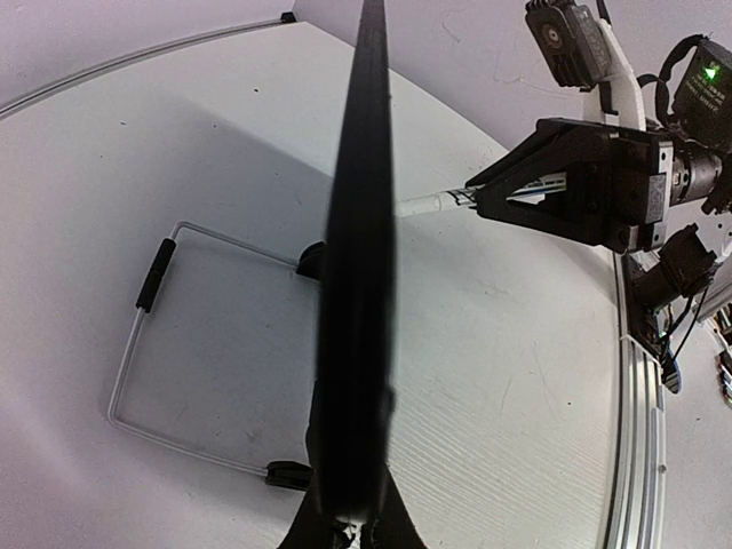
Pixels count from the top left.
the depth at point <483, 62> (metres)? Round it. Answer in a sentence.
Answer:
Point <483, 62> sits 0.58 metres from the camera.
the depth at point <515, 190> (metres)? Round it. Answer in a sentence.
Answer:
Point <515, 190> sits 0.19 metres from the camera.
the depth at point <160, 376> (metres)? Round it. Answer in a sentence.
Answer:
Point <160, 376> sits 0.21 metres from the camera.
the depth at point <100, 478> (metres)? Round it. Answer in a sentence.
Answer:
Point <100, 478> sits 0.16 metres from the camera.
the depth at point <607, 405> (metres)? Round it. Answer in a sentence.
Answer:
Point <607, 405> sits 0.35 metres from the camera.
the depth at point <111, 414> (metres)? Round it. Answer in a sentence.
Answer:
Point <111, 414> sits 0.18 metres from the camera.
